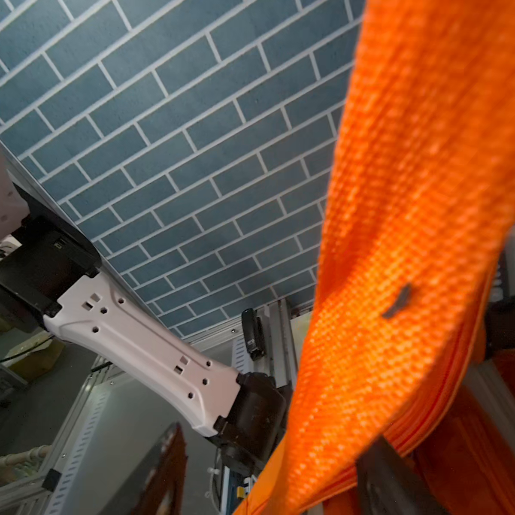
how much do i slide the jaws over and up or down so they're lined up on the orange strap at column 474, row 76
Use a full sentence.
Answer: To line the gripper up with the orange strap at column 474, row 76, it should move 0.028 m to the right and 0.092 m up.
